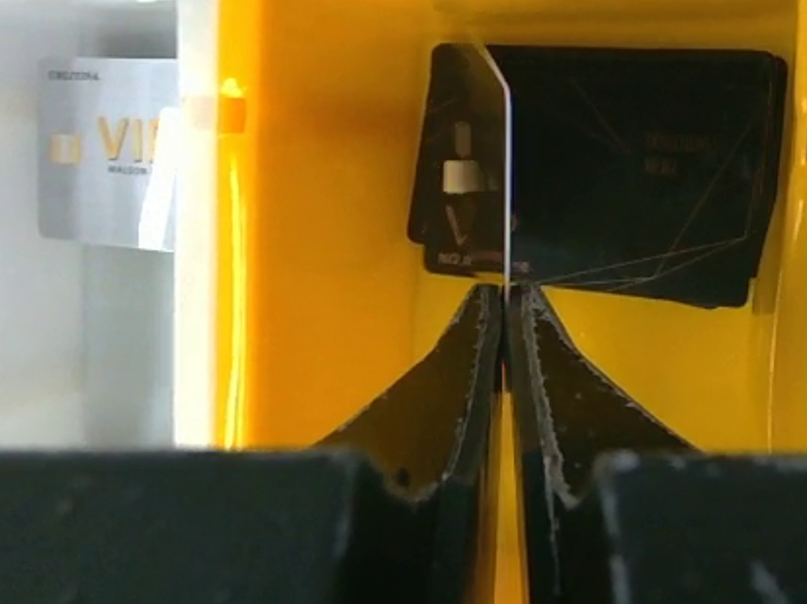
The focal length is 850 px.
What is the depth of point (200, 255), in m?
0.171
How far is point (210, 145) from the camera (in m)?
0.168
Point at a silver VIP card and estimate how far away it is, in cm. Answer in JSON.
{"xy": [106, 96], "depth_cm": 23.9}
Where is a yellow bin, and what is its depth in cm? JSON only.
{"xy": [342, 4], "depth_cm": 16.8}
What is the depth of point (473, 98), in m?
0.218
